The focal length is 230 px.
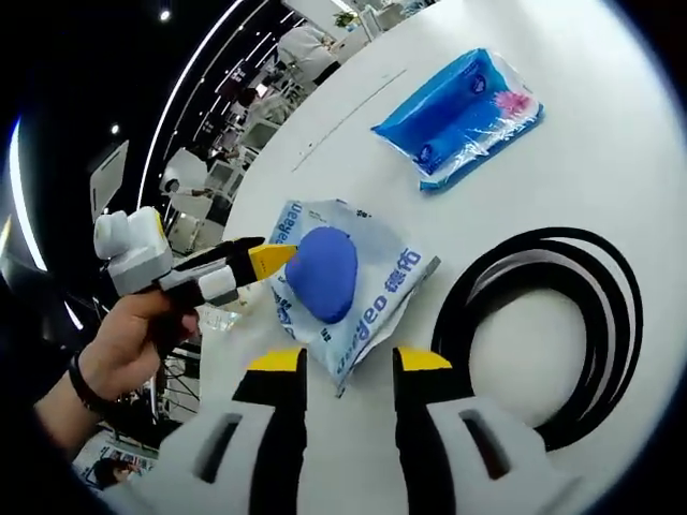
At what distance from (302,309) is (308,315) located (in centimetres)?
1.3

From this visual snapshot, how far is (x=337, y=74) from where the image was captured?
24.74 inches

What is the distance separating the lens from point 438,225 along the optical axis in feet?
0.470

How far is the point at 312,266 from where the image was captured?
0.209 meters

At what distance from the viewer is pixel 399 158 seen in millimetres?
200

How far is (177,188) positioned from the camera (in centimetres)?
263.2

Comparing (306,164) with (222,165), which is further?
(222,165)

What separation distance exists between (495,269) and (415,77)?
30.1 cm

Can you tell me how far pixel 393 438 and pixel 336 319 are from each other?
96mm

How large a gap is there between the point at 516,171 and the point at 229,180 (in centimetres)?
299.8

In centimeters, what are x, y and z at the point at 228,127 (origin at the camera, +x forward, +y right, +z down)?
(278.7, -185.2, -196.7)

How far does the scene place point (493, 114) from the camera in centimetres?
12.4

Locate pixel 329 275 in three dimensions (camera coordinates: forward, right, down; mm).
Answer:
(188, -15, 18)

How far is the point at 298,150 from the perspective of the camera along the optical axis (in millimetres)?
458

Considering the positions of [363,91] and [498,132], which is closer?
[498,132]

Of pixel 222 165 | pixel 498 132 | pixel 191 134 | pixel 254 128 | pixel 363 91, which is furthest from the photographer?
pixel 191 134

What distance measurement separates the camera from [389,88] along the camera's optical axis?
0.940 feet
